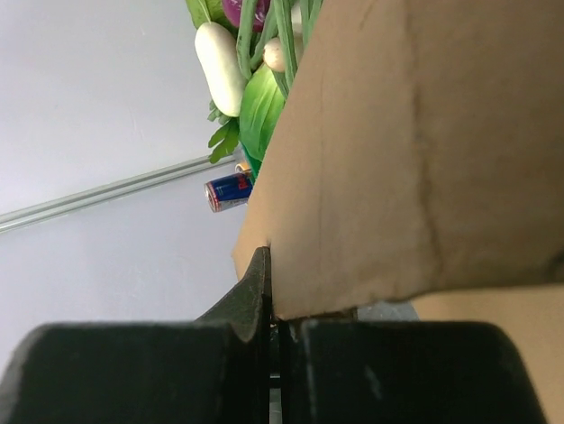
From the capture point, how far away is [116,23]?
0.493 meters

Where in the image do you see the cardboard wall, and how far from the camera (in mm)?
(417, 151), 58 mm

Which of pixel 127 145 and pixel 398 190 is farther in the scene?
pixel 127 145

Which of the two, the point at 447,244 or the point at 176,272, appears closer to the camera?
the point at 447,244

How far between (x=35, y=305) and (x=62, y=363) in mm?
885

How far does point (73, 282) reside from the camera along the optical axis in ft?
2.513

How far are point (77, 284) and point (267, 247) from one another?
776 mm

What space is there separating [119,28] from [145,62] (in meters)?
0.075

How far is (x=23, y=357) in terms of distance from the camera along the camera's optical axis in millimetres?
32

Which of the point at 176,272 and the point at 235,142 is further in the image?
the point at 176,272

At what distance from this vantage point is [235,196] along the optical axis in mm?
565

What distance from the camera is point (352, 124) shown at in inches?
3.04

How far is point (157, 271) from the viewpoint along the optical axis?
0.809 meters

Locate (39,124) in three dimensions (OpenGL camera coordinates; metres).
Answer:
(-0.414, 0.150, -0.592)

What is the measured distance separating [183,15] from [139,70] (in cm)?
12.1

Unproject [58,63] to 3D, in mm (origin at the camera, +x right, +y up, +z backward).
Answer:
(-328, 217, -509)

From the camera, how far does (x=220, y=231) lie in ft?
2.863

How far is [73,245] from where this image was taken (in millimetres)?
795
